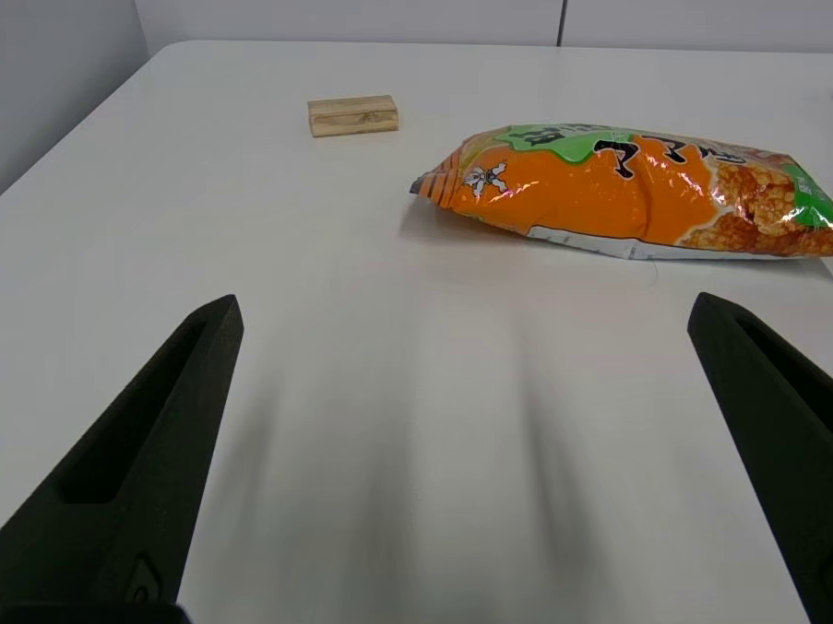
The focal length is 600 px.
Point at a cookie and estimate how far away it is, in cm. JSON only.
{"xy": [641, 194], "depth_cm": 28.5}
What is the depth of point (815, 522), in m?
0.083
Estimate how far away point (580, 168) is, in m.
0.285
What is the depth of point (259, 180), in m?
0.370
